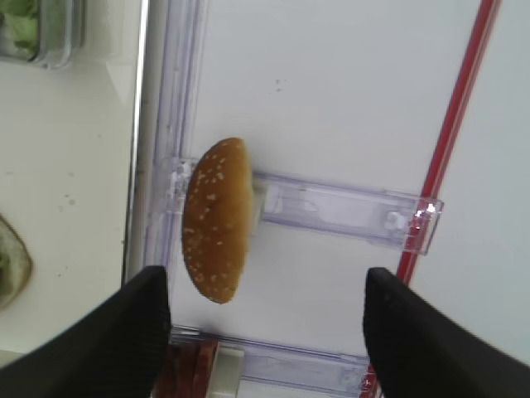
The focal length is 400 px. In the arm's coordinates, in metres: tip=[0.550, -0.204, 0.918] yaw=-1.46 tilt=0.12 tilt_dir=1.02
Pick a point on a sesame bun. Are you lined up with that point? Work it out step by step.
Sesame bun: at (218, 207)
Going straight down, the gripper lands at: (286, 169)
Gap right in the picture ≈ -0.029 m
Gap up in the picture ≈ 0.001 m
Picture right, in the arm's axes = (cos(yaw), sin(yaw)) = (cos(-1.46), sin(-1.46)) = (0.111, -0.994)
Picture up, in the arm's axes = (-sin(yaw), cos(yaw)) = (0.994, 0.111)
Move = gap right · picture right + gap up · picture up = -0.029 · (0.111, -0.994) + 0.001 · (0.994, 0.111) = (-0.002, 0.029) m
Goal = tip + move = (0.550, -0.204) + (-0.002, 0.029) = (0.548, -0.175) m
Distance to move = √((-0.002)² + 0.029²) = 0.029 m
Lined up (within 0.02 m)? 0.029 ≥ 0.02, so no
